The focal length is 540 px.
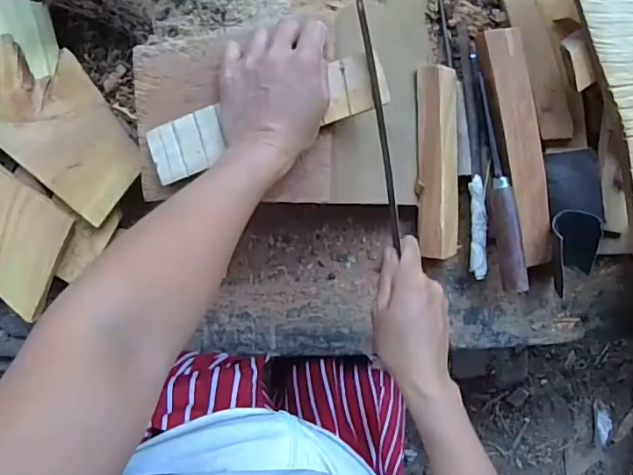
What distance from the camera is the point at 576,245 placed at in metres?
0.621

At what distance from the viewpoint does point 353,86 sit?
1.496ft

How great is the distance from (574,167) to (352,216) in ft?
0.945

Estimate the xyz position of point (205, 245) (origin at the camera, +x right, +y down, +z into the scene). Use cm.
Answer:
(-6.4, 0.4, 30.9)

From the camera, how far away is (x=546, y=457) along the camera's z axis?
1.396m

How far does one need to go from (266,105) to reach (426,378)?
0.824 feet

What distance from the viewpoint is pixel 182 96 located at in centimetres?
46.0

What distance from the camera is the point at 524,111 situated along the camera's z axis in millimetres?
593

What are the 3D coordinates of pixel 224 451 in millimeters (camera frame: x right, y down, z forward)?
(-68, 155, 366)

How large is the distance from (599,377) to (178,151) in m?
1.409

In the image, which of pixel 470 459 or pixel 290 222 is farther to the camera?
pixel 290 222

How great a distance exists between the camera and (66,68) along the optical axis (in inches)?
20.77

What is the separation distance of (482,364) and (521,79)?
950 millimetres

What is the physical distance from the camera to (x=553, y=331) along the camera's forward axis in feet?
2.272

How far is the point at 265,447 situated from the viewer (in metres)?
0.375

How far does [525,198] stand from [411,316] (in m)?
0.274

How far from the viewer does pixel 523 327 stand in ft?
2.245

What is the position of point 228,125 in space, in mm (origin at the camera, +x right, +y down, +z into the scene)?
(-71, -92, 430)

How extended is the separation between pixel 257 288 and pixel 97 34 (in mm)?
370
